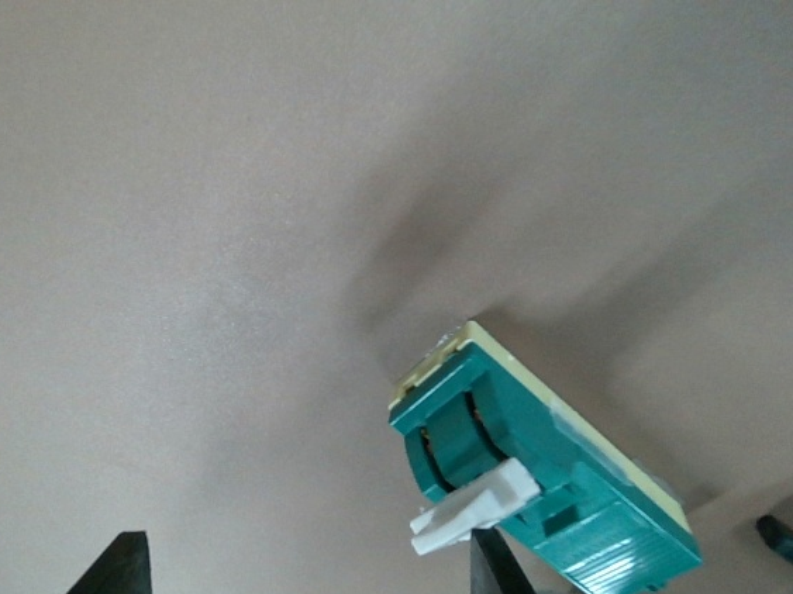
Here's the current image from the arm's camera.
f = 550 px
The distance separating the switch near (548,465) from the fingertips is 7.7 centimetres.
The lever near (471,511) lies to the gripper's right.
